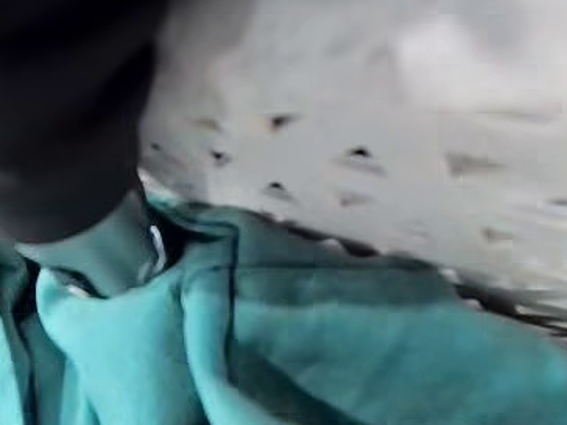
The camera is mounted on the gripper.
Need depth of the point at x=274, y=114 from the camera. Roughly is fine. 3 inches
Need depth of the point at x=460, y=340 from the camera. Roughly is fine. 4 inches
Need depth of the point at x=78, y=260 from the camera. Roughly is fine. 4 inches
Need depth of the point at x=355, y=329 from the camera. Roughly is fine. 4 inches
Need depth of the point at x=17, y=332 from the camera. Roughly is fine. 5 inches
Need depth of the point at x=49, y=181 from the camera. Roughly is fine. 3 inches
